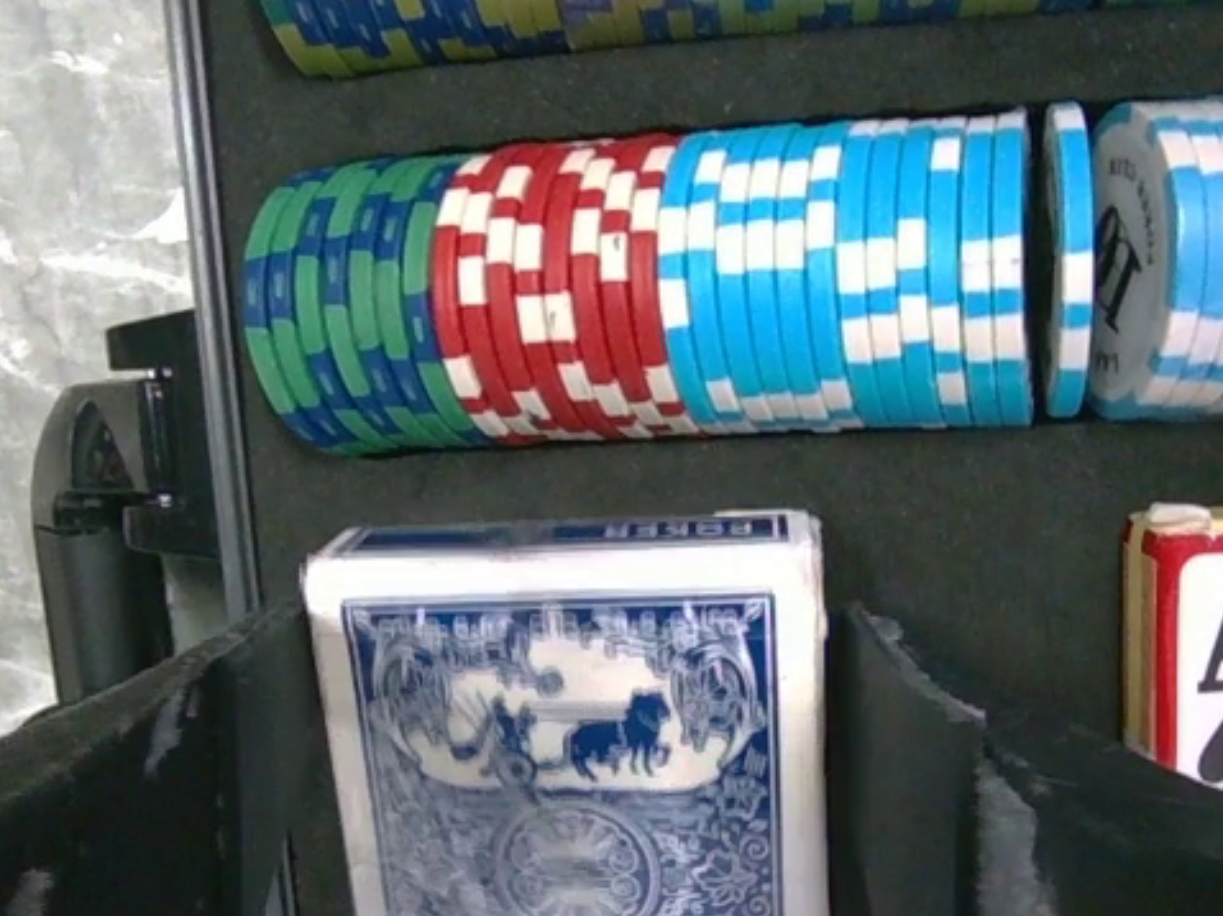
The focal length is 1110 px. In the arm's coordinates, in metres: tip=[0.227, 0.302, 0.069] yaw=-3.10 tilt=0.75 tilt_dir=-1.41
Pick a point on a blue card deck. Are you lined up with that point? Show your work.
Blue card deck: pixel (571, 666)
Spot straight below the gripper: (576, 635)
Error right in the picture ≈ 0.000 m
Error up in the picture ≈ -0.004 m
Picture right, in the arm's axes = (cos(yaw), sin(yaw)) = (cos(-3.10), sin(-3.10)) = (-0.999, -0.042)
Picture up, in the arm's axes = (-sin(yaw), cos(yaw)) = (0.042, -0.999)
Move = error right × picture right + error up × picture up = 0.000 × (-0.999, -0.042) + (-0.004) × (0.042, -0.999) = (0.000, 0.004) m
Goal = tip + move = (0.227, 0.302) + (0.000, 0.004) = (0.227, 0.306) m
Distance to move = √(0.000² + 0.004²) = 0.004 m
Lined up (within 0.02 m)? 0.004 < 0.02, so yes
